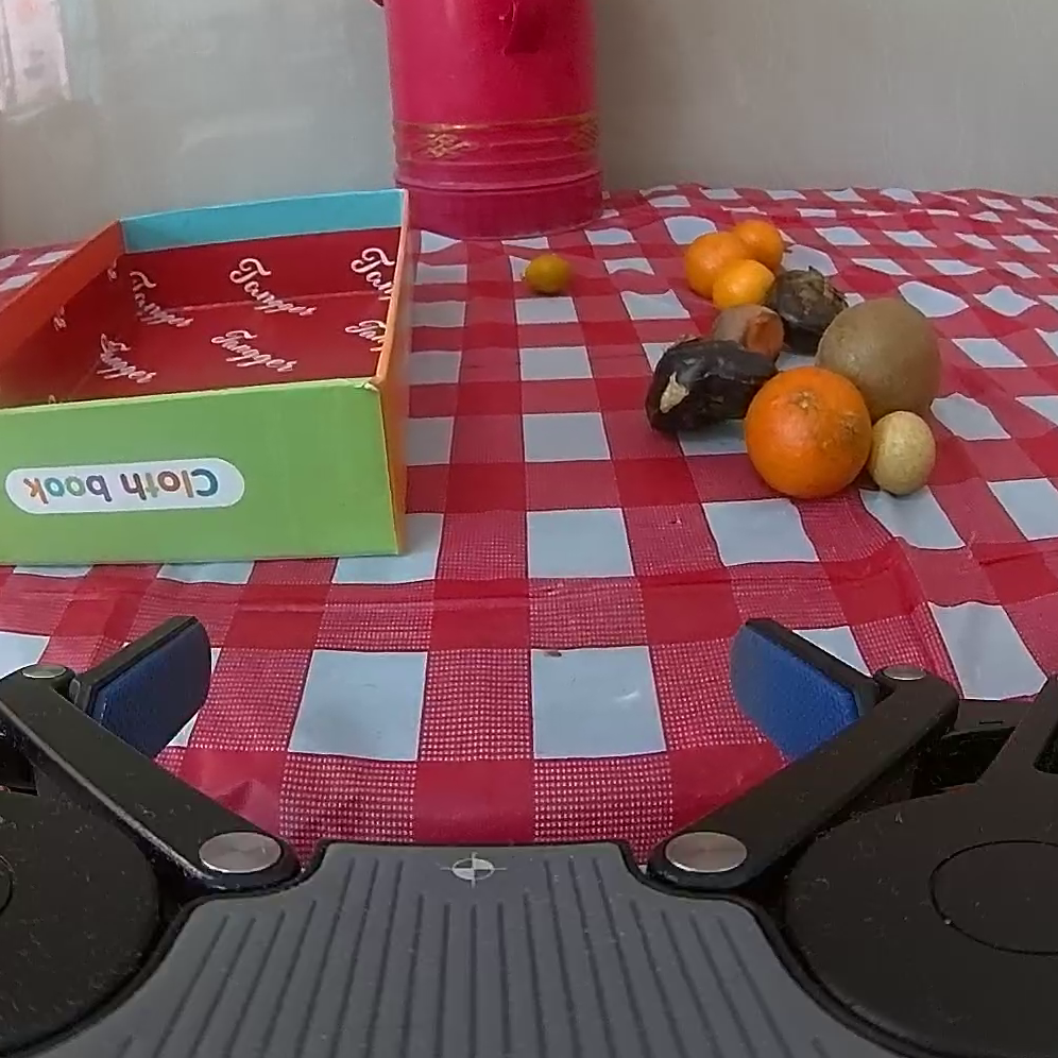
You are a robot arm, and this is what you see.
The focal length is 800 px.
<question>Going from the dark brown fruit at pixel (x=706, y=381) to the colourful cardboard box at pixel (x=275, y=439), what are the camera-frame left/right, up/down and forward/back distances? Give it in mm. Count right and down and forward as positive.</question>
<answer>-131, +19, -50</answer>
<question>Is the width of the dark brown fruit at pixel (x=706, y=381) small enough for fingers that open to 51 mm? Reply YES or NO.</question>
<answer>YES.</answer>
